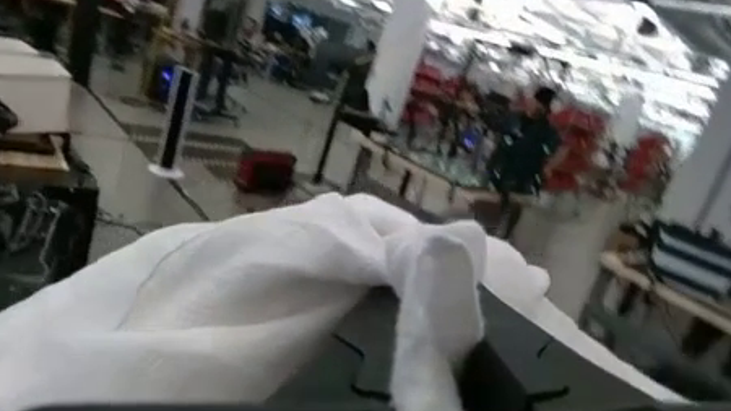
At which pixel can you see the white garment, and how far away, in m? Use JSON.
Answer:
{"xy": [434, 296], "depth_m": 0.075}

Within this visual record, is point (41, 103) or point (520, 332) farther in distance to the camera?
point (41, 103)

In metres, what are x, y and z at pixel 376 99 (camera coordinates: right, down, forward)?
(0.100, -0.977, 4.907)

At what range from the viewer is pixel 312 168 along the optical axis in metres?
5.352

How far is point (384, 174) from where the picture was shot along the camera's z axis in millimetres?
4444

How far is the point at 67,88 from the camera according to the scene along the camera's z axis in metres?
1.964

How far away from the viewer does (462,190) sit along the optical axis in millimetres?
3748

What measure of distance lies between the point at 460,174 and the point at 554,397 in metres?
4.076

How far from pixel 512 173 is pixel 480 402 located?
13.129 feet

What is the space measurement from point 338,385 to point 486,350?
2.2cm

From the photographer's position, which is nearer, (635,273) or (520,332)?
(520,332)

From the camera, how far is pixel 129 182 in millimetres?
4221

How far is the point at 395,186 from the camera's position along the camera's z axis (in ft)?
14.460

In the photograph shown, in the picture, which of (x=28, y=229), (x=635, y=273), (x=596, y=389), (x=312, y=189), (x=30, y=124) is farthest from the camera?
(x=312, y=189)

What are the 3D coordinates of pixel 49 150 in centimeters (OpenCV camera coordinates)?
(-116.7, -20.4, 195.4)

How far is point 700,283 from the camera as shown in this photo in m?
2.658

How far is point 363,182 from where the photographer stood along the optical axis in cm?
449.7
